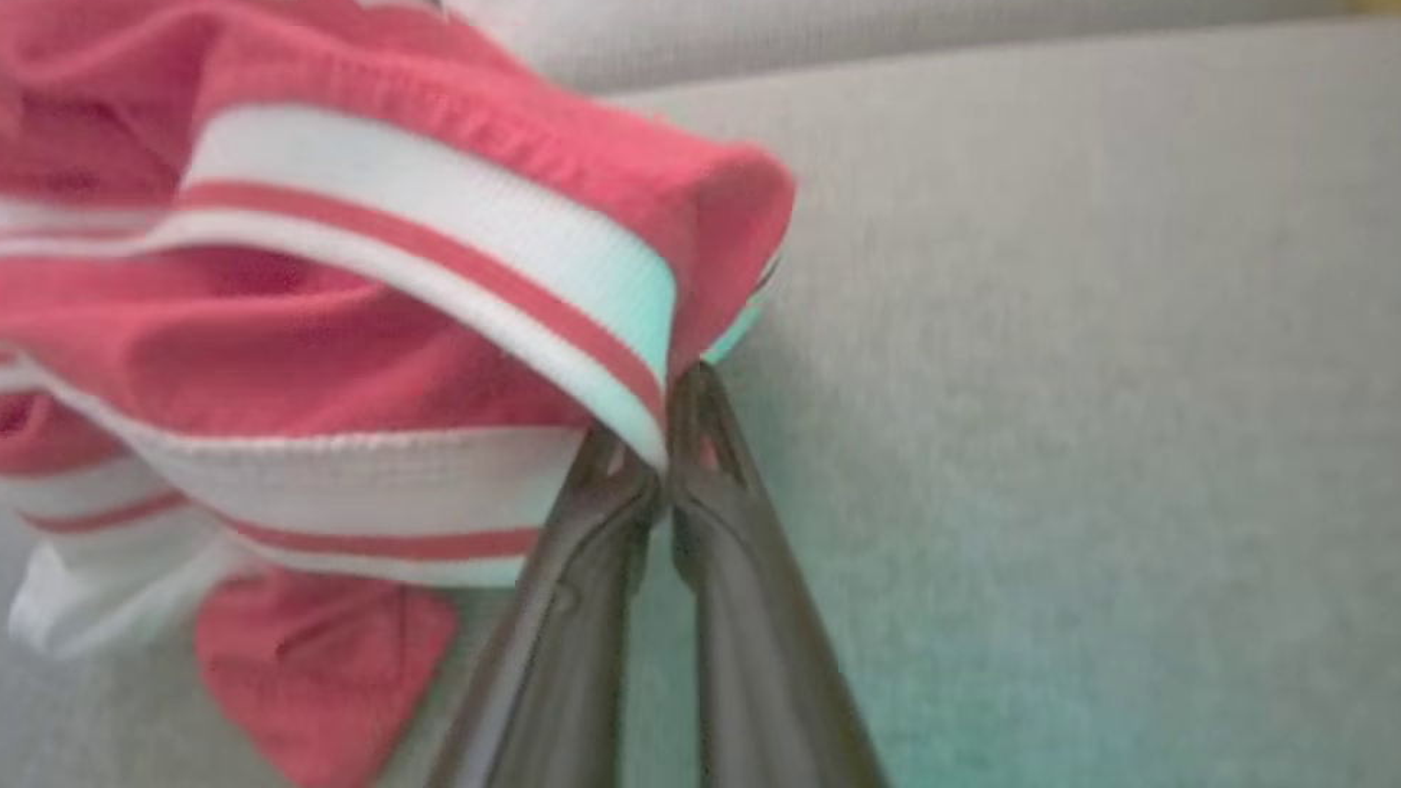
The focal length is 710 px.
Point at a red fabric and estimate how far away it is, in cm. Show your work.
Location: (323, 645)
Edge pixels: (202, 670), (424, 692)
Size in pixels = sqrt((424 - 202)^2 + (692 - 670)^2) = 223 px
Physical size ≈ 4.2 cm
Distance from the camera = focal length * physical size / size in pixels = 710 * 4.2 / 223 = 13.4 cm
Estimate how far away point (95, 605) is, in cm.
13.1
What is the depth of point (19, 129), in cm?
10.3
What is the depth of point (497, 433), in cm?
8.6
